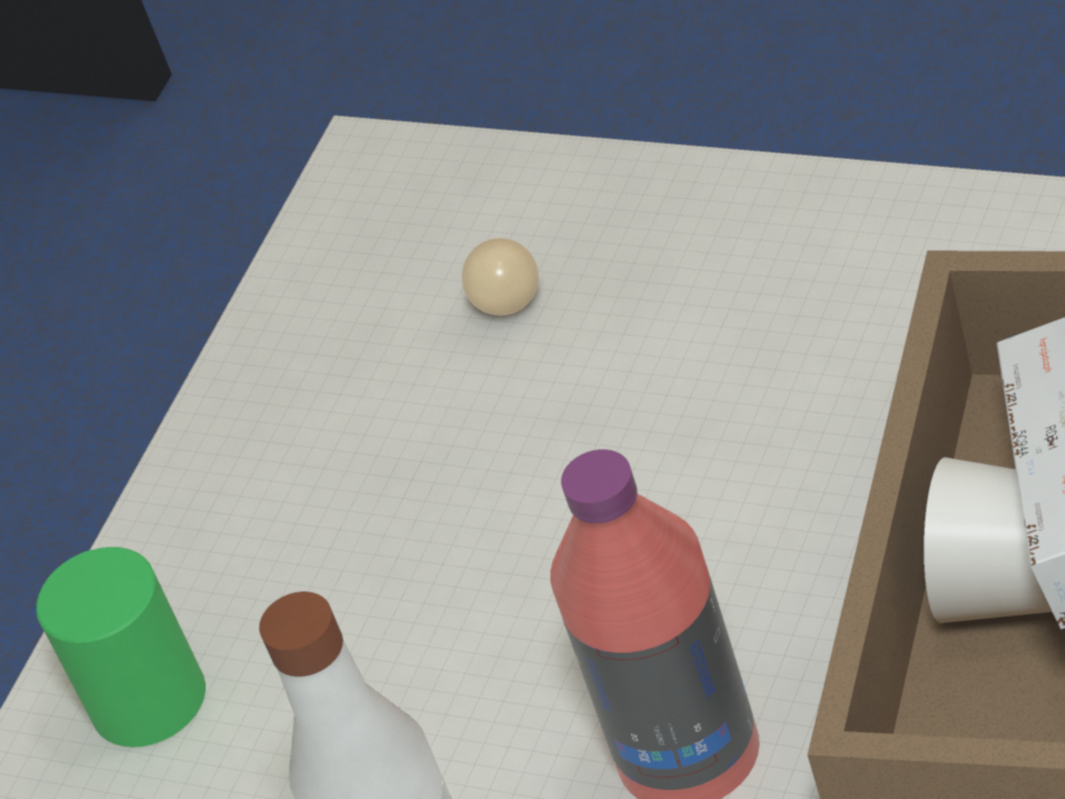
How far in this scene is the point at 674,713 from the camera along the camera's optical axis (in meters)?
1.542

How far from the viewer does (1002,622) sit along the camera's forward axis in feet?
5.303

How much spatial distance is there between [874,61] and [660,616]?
1529 mm

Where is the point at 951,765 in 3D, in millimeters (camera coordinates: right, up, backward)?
(175, -153, -1480)

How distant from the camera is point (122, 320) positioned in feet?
9.725

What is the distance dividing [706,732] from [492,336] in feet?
1.113

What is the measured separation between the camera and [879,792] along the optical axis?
4.944ft

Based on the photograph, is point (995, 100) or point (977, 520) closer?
point (977, 520)

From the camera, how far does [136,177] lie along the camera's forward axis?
121.58 inches

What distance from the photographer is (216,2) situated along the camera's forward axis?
323.3 cm

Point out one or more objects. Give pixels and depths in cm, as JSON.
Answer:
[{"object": "ball", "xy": [500, 276], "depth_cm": 180.9}]

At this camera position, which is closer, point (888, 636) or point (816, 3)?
point (888, 636)

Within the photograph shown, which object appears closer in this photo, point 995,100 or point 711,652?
point 711,652

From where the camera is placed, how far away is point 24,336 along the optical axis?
2.980 m

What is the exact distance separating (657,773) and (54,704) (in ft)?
1.068

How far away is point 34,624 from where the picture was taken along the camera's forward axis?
274.7 centimetres

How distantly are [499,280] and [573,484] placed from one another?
34.4cm

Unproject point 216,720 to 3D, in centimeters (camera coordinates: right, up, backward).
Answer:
(-15.1, -15.3, -169.3)
